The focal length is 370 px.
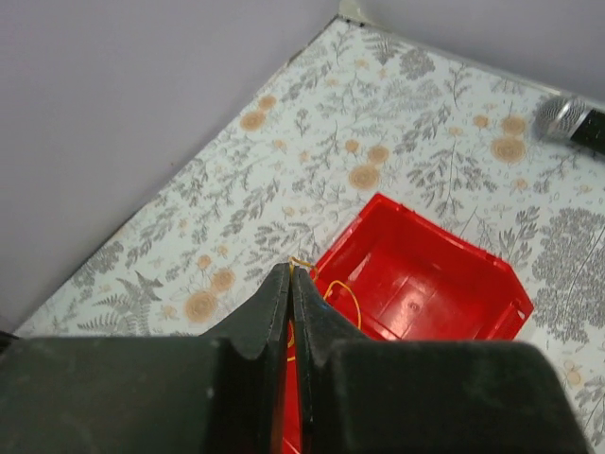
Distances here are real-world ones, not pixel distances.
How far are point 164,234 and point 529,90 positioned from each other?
53.4 centimetres

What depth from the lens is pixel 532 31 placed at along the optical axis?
486 millimetres

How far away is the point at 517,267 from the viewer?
0.395m

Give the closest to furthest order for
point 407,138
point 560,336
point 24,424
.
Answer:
point 24,424 < point 560,336 < point 407,138

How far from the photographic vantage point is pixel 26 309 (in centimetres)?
48.3

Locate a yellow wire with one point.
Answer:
(356, 303)

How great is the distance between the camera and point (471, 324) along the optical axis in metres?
0.376

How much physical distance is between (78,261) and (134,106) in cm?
22.8

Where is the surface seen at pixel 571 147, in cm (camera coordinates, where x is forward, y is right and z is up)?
(44.6, 33.7, 10.2)

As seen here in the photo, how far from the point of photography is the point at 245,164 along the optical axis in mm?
534

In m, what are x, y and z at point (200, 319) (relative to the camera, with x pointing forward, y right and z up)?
(0.438, -0.111, -0.105)

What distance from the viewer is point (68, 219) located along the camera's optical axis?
18.11 inches

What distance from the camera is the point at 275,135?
1.795ft

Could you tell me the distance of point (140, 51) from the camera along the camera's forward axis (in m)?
0.419

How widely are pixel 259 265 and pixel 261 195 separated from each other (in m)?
0.102

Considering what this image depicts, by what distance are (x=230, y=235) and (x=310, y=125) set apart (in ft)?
0.664

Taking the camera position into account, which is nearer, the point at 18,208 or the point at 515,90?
the point at 18,208
